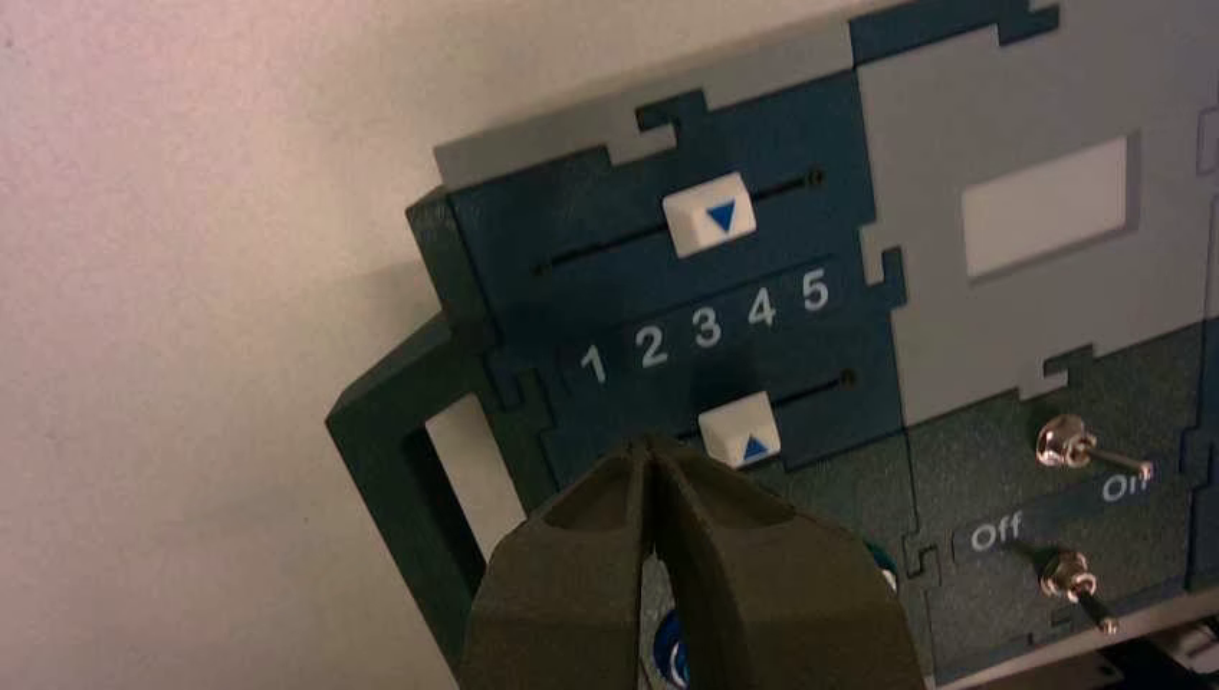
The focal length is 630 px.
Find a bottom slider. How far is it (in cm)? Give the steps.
Pixel: (739, 429)
Opposite edges: (730, 403), (750, 463)
Size in the image = √((750 − 730)² + (463 − 403)²) = 63 px
Actual size ≈ 1.6 cm
Distance = focal length × actual size / size in the image = 630 × 1.6 / 63 = 16.0 cm
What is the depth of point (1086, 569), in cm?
20.6
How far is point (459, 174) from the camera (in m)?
0.14
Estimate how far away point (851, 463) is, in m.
0.18
